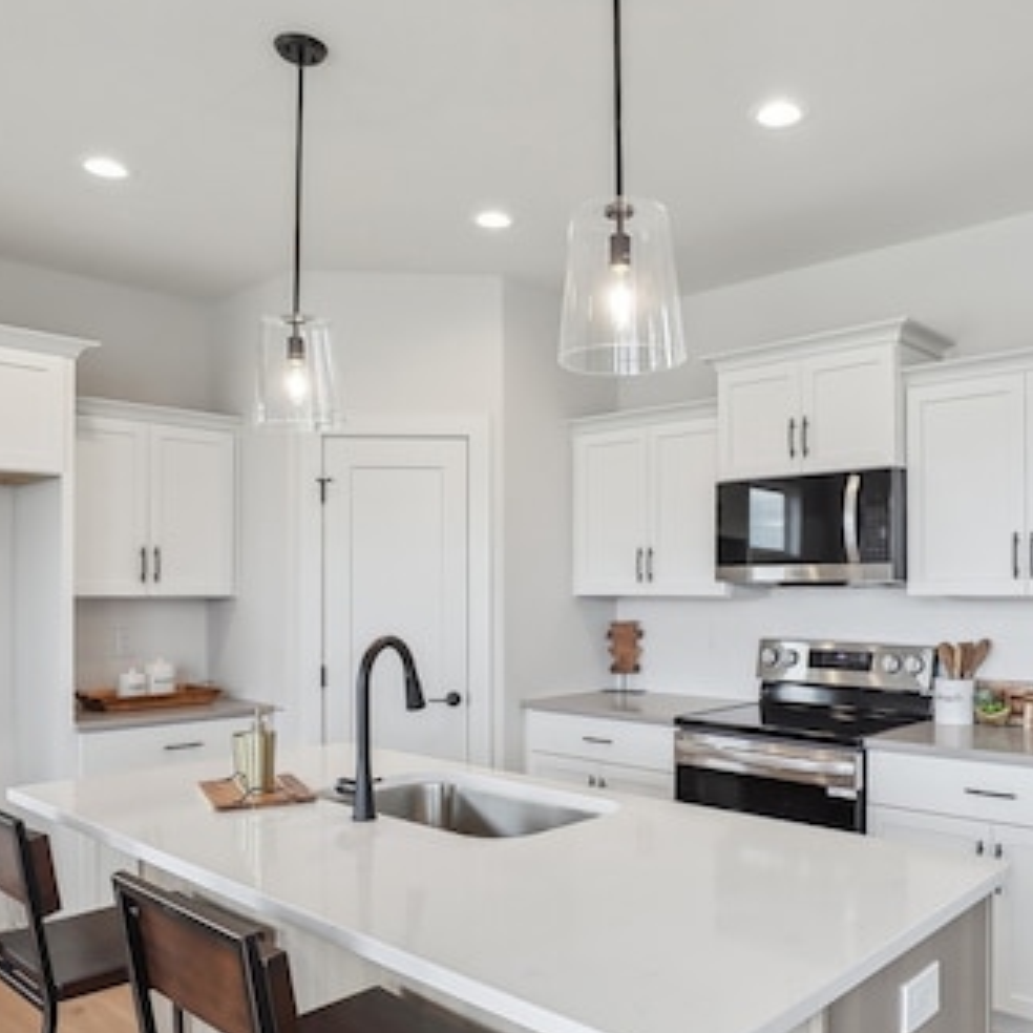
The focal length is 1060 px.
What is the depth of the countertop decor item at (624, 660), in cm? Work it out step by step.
Endpoints: (623, 619), (623, 691)
True size ~ 33.0 cm
Size in pixels = 691 - 619 = 72 px
Distance from the camera = focal length * true size / size in pixels = 1060 * 33.0 / 72 = 485.8 cm
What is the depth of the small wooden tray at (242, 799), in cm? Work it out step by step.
Endpoints: (202, 796), (308, 787)
True size ~ 24.1 cm
Size in pixels = sqrt((308 - 202)**2 + (796 - 787)**2) = 106 px
Distance from the camera = focal length * true size / size in pixels = 1060 * 24.1 / 106 = 241.0 cm
